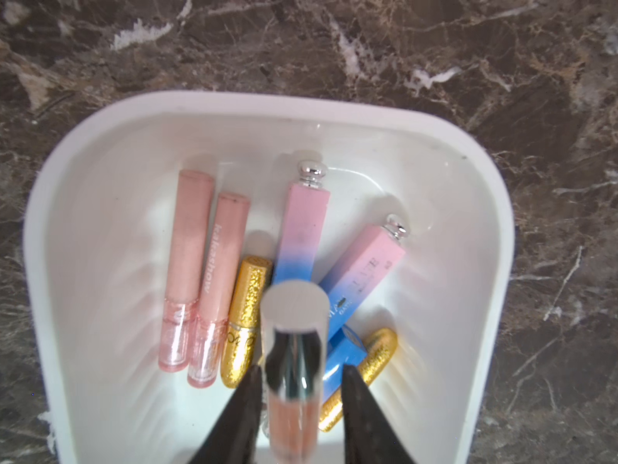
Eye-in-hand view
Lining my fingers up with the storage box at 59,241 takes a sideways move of 7.7 cm to the left.
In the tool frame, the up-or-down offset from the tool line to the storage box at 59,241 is 4.9 cm up.
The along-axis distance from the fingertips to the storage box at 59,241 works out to 1.0 cm.
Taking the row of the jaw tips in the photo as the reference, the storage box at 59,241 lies above it.
